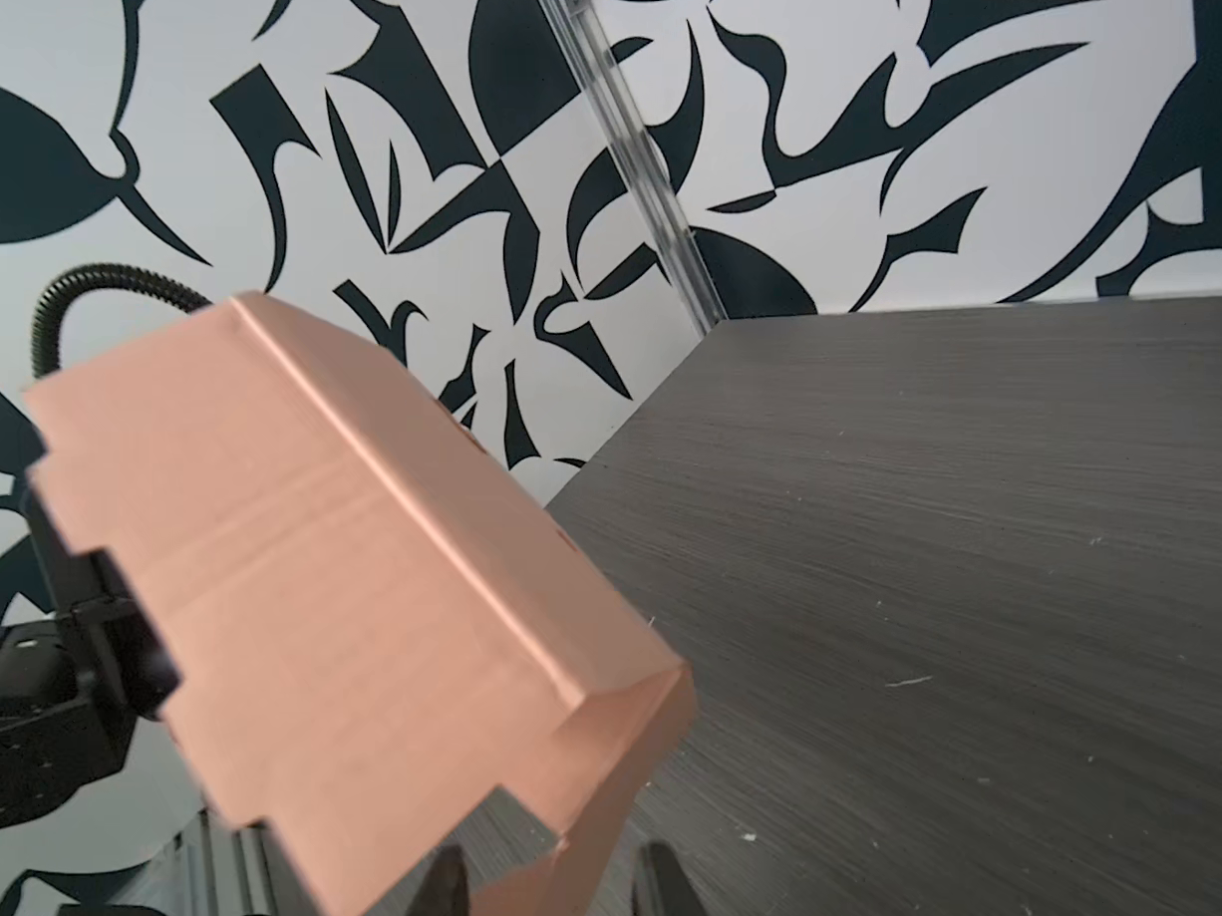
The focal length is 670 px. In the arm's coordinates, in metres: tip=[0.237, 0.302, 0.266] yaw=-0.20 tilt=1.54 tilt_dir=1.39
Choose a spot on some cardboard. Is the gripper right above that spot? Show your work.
Cardboard: pixel (409, 651)
Spot straight below the gripper: (547, 876)
Error right in the image ≈ -0.003 m
Error up in the image ≈ 0.016 m
Image right, in the arm's axes = (cos(yaw), sin(yaw)) = (cos(-0.20), sin(-0.20)) = (0.980, -0.199)
Image up, in the arm's axes = (-sin(yaw), cos(yaw)) = (0.199, 0.980)
Move = error right × image right + error up × image up = -0.003 × (0.980, -0.199) + 0.016 × (0.199, 0.980) = (0.000, 0.016) m
Target = tip + move = (0.237, 0.302) + (0.000, 0.016) = (0.237, 0.318) m
Length of the move = √(0.000² + 0.016²) = 0.016 m
Lined up (within 0.02 m)? 0.016 < 0.02, so yes
